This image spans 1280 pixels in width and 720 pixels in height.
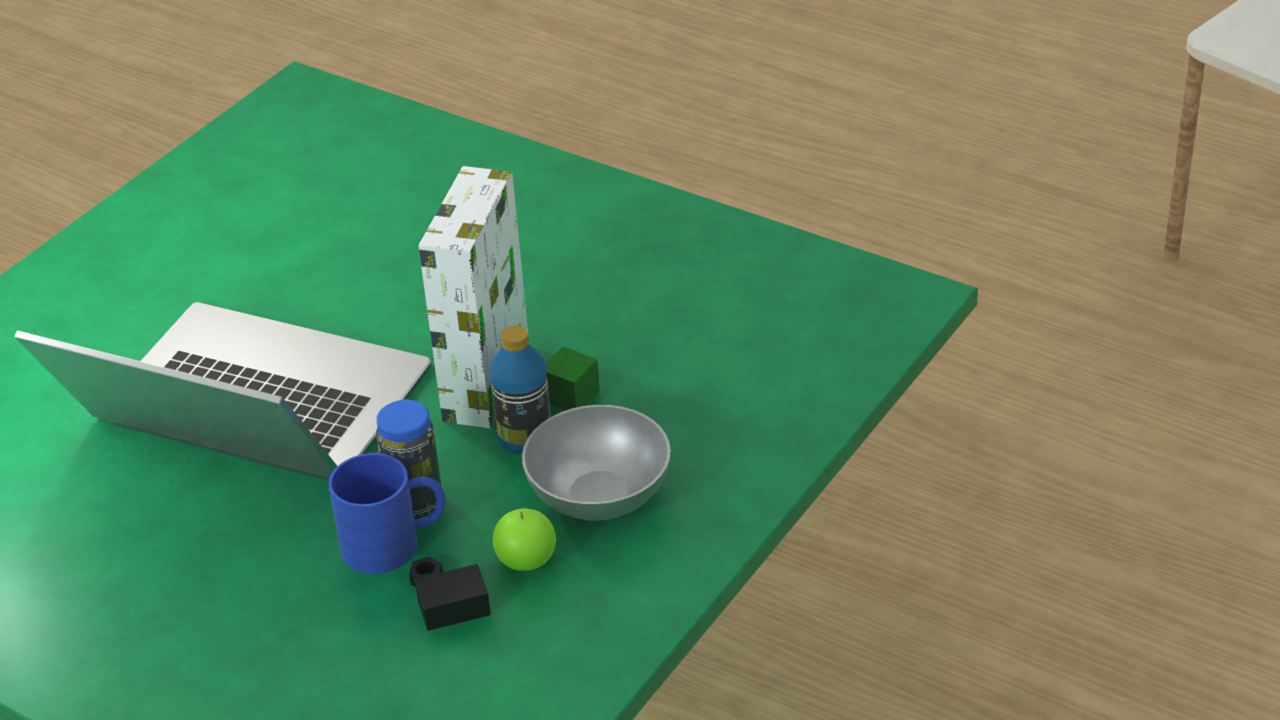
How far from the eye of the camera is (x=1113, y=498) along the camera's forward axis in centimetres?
358.0

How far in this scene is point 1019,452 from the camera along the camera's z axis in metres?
3.675

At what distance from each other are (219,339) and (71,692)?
56.2 centimetres

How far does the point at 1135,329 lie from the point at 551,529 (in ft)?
6.017

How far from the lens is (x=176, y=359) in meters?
2.671

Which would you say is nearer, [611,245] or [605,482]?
[605,482]

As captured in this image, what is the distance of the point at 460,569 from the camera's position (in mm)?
2343

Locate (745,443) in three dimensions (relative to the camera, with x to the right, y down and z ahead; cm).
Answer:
(12.0, 9.5, 252.6)

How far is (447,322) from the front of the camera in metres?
2.478

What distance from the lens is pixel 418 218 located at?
289.5cm

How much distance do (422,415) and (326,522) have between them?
17.7cm

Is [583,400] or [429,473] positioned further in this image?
[583,400]

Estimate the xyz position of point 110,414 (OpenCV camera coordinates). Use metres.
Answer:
(-0.613, 0.063, 2.572)

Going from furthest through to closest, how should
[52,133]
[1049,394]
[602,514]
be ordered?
[52,133] > [1049,394] > [602,514]

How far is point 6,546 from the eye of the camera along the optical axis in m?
2.451

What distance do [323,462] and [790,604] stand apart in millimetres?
1166

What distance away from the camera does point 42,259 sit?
2863 millimetres
